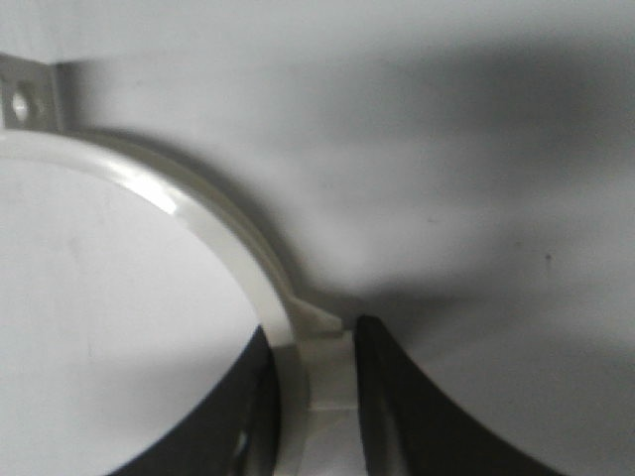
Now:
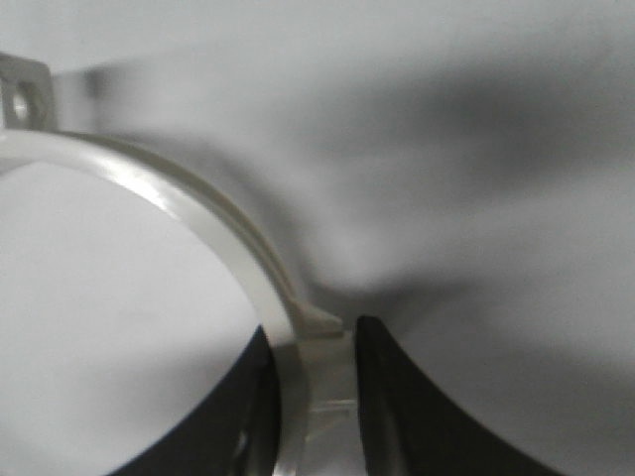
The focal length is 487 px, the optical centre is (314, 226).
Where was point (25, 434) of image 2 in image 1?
out of view
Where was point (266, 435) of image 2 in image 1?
on the gripper
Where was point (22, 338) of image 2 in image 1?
out of view
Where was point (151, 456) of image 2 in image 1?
on the gripper
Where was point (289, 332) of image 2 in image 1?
moved
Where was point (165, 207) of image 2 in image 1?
moved
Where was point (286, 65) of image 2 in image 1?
out of view
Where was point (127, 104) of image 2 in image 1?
out of view
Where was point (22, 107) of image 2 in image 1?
moved
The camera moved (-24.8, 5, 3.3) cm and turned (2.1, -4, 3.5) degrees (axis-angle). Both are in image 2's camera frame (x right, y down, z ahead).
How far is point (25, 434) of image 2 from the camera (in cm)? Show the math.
In image 1: out of view, so can't triangulate
Depth ≈ 13.7 cm
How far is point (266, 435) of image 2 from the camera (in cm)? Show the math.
In image 1: it moves with the camera, so can't triangulate
Depth ≈ 7.0 cm
